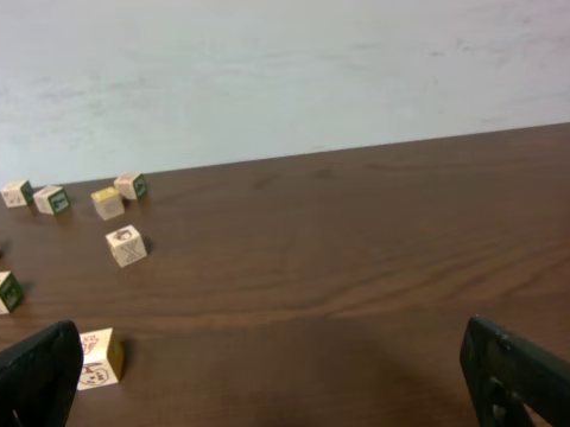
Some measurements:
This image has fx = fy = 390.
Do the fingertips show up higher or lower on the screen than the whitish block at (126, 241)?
lower
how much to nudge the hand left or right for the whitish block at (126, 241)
left 0.146 m
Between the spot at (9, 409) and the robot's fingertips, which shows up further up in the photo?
the robot's fingertips
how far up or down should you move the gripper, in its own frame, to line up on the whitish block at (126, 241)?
down 0.126 m
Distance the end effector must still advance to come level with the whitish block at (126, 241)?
0.283 m
